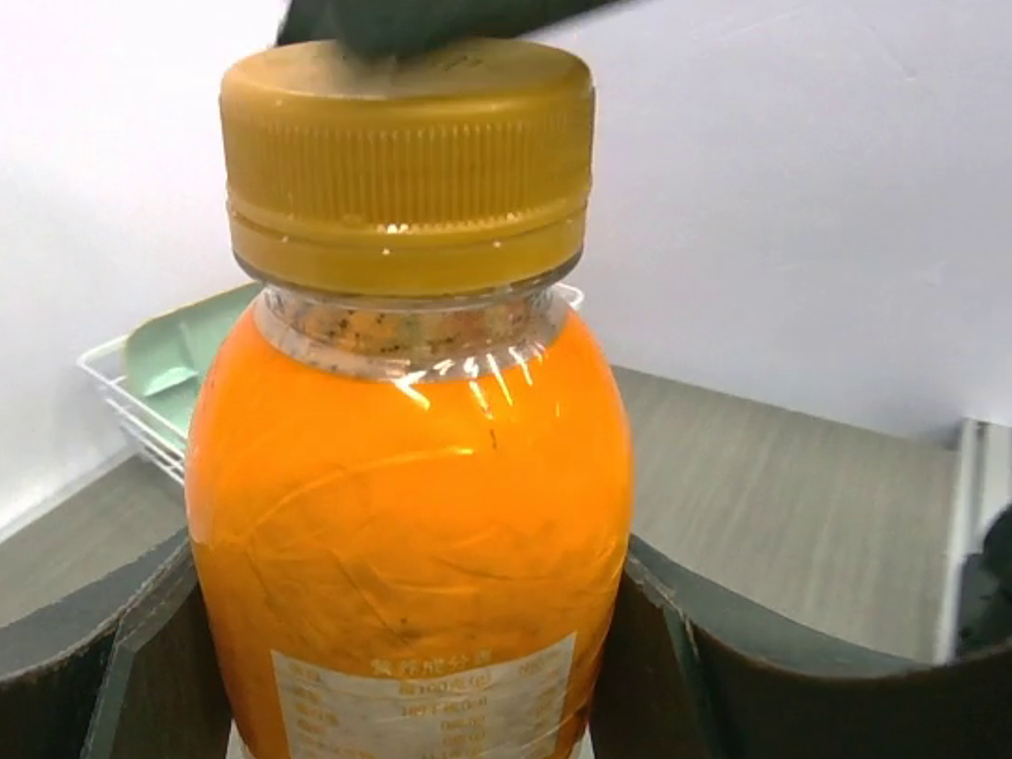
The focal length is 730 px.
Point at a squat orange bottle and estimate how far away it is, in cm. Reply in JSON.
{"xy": [410, 448], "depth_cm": 7.9}
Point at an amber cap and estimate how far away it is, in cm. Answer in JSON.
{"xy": [431, 176], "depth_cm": 6.8}
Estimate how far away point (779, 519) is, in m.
0.62
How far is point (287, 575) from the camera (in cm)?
8.5
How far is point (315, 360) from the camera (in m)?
0.08
